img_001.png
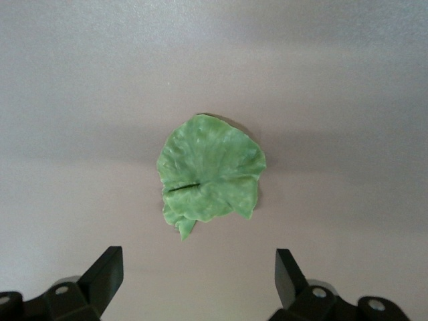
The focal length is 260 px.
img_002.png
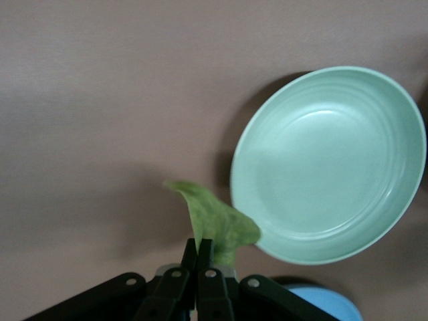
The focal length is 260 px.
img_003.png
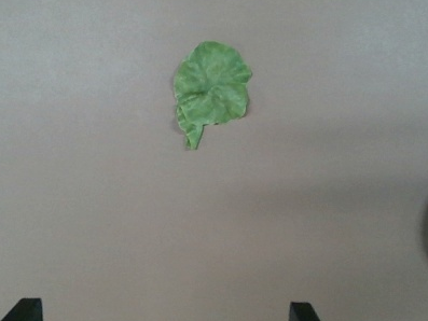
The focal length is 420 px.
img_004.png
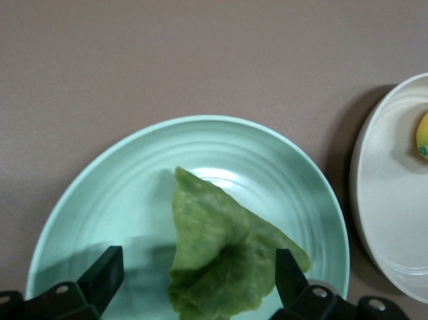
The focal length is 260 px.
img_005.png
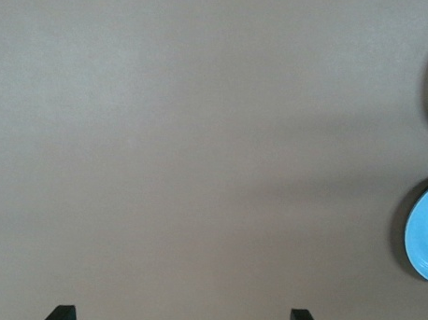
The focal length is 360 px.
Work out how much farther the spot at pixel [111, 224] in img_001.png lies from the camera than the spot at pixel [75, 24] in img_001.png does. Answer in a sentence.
The front-to-back separation from the spot at pixel [75, 24] in img_001.png back to the spot at pixel [111, 224] in img_001.png is 4.2 inches.

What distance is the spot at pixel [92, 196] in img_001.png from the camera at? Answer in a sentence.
The camera is separated from the spot at pixel [92, 196] in img_001.png by 11.3 inches.

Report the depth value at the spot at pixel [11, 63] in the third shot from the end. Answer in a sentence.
From the lens, the spot at pixel [11, 63] in the third shot from the end is about 22.2 inches away.

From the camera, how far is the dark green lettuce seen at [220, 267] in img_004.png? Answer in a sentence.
In camera coordinates, the dark green lettuce seen at [220, 267] in img_004.png has a depth of 6.2 inches.

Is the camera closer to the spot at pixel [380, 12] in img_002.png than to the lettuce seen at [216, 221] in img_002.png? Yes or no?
no

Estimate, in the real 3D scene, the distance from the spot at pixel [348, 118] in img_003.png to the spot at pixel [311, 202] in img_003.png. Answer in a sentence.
The Euclidean distance from the spot at pixel [348, 118] in img_003.png to the spot at pixel [311, 202] in img_003.png measures 5.1 inches.

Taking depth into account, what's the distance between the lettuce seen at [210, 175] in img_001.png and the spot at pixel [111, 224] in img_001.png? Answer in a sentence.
The actual distance between the lettuce seen at [210, 175] in img_001.png and the spot at pixel [111, 224] in img_001.png is close to 5.8 inches.

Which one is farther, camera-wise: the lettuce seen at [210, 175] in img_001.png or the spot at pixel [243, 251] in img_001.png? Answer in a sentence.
Of the lettuce seen at [210, 175] in img_001.png and the spot at pixel [243, 251] in img_001.png, the more distant from the viewpoint is the spot at pixel [243, 251] in img_001.png.

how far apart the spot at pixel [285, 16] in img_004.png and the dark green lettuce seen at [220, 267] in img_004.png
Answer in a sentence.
The distance of the spot at pixel [285, 16] in img_004.png from the dark green lettuce seen at [220, 267] in img_004.png is about 7.7 inches.

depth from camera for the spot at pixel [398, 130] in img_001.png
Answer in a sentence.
From the look of it, the spot at pixel [398, 130] in img_001.png is 8.3 inches from the camera.

